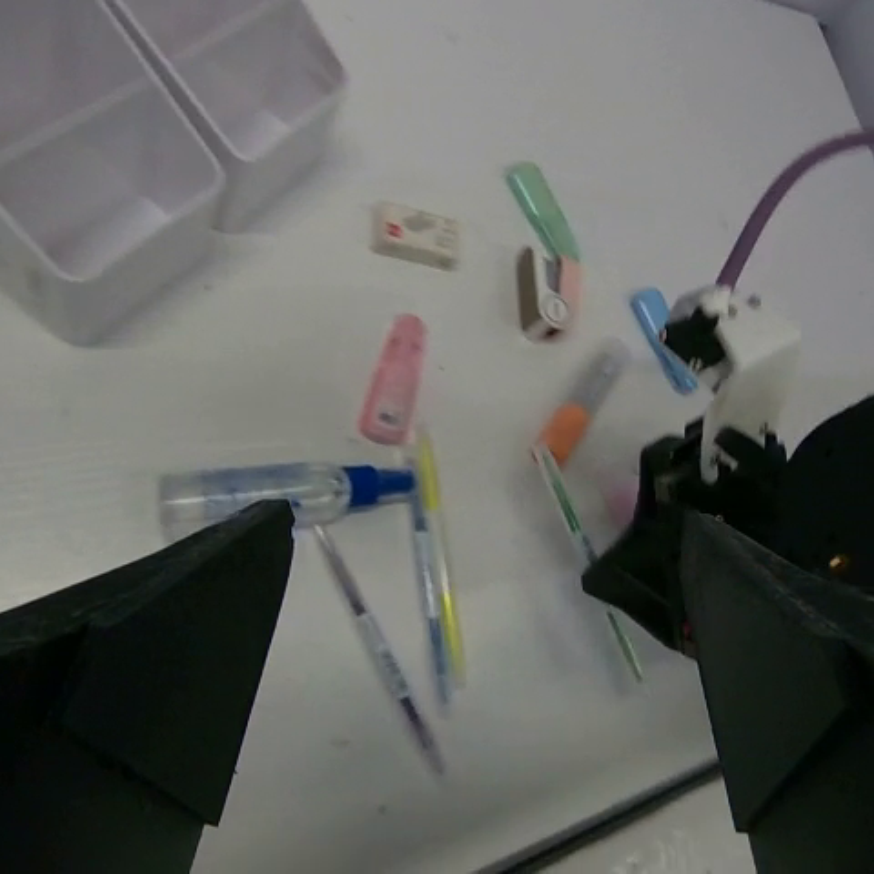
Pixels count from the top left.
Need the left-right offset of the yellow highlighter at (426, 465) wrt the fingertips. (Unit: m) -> 0.044 m left
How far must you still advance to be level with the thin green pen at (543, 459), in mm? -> 204 mm
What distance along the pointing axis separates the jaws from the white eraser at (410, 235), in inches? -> 12.0 in
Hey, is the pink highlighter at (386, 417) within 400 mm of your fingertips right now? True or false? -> true
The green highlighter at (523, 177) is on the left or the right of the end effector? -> right
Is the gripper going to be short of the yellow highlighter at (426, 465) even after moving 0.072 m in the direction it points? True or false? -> true
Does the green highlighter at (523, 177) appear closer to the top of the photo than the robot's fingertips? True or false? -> true
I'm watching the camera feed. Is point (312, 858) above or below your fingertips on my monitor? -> below
